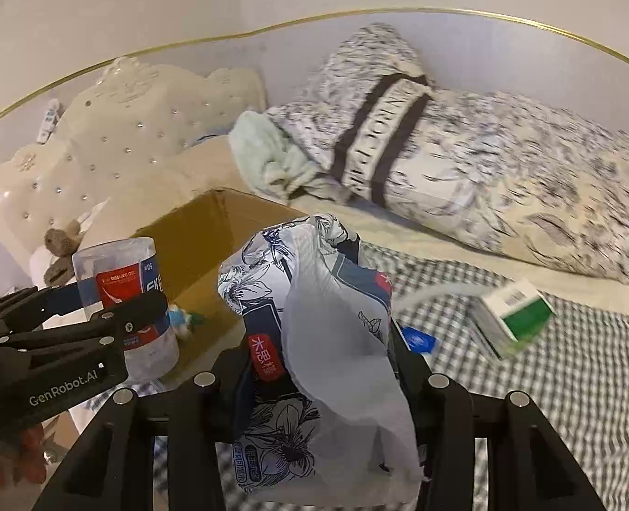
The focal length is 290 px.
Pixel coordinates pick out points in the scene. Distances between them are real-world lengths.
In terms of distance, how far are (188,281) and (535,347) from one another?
1.911 ft

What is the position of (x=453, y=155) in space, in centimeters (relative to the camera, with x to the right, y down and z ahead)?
(25.4, -18.3, 45.5)

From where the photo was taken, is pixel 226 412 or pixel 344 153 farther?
pixel 344 153

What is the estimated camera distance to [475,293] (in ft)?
1.35

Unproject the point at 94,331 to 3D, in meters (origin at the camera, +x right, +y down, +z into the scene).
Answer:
(-0.098, 0.034, 0.096)

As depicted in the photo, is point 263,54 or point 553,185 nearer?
point 553,185

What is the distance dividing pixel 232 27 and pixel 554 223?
1.79 meters

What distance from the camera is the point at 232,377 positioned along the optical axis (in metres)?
0.08

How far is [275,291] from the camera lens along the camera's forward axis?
10.1 cm

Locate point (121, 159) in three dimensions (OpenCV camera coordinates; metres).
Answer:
(-0.818, -0.399, 0.954)

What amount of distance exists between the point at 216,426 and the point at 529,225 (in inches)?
21.35

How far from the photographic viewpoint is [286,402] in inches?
3.70

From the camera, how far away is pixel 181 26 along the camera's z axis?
1.00 metres

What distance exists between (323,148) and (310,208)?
0.564ft

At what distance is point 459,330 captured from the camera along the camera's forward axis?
367 millimetres

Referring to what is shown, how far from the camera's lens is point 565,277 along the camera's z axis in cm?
39.7

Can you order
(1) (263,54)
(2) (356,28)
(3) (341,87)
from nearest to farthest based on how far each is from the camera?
(3) (341,87)
(2) (356,28)
(1) (263,54)

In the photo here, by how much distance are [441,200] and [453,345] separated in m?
0.26

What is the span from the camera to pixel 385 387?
0.07 meters

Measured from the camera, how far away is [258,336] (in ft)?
0.32

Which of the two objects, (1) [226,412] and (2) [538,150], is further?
(2) [538,150]

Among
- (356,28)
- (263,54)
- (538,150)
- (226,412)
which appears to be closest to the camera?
(226,412)

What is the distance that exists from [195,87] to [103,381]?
58.03 inches
